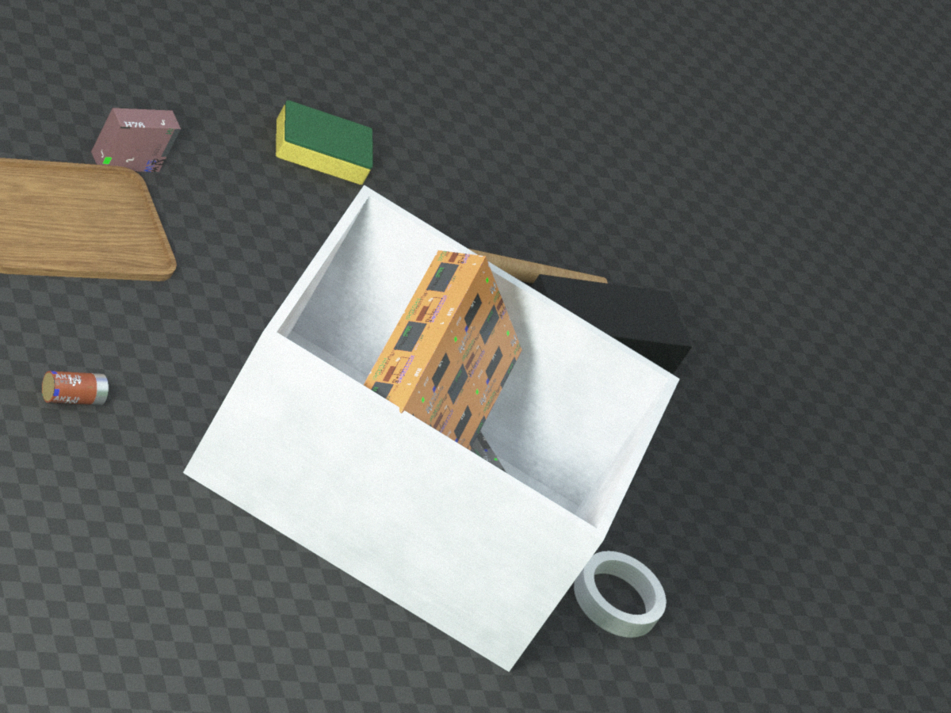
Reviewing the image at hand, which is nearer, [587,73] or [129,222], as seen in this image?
[129,222]

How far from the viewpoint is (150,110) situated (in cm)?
343.6

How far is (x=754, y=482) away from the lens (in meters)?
3.57

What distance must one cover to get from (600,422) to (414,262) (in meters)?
0.27

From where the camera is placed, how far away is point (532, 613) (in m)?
3.12

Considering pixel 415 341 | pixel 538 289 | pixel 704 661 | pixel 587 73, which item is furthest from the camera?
pixel 587 73

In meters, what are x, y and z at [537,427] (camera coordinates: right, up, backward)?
(0.069, -0.079, -3.356)

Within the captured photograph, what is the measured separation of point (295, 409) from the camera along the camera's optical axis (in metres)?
3.07

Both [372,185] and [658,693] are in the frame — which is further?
[372,185]

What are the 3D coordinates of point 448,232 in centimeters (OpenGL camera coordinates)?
(-3.2, 14.9, -364.3)

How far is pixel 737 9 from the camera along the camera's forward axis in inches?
168.80

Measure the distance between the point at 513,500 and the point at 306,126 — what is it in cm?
74.1

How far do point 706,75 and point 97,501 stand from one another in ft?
4.50

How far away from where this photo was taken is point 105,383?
10.361 feet

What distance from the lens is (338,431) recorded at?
306.8 centimetres

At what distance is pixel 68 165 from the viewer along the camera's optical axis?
11.171ft

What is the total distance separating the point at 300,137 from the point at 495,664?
75.1 centimetres
